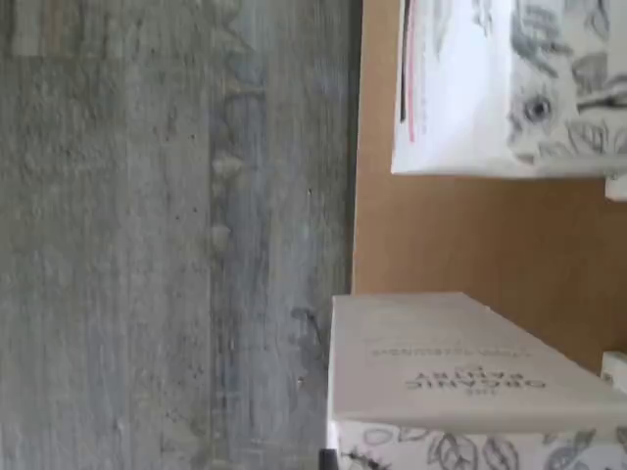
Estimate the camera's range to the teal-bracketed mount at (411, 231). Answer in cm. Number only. not in frame
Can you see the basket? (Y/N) N
How much is the distance from the point at (187, 109) to the point at (310, 336) in cm? Number only. 17.8
Point to the brown shelf board, then give the depth in cm. (441, 236), 34.6 cm
Which is the closer of the two, the point at (359, 185) or the point at (114, 162)? point at (359, 185)
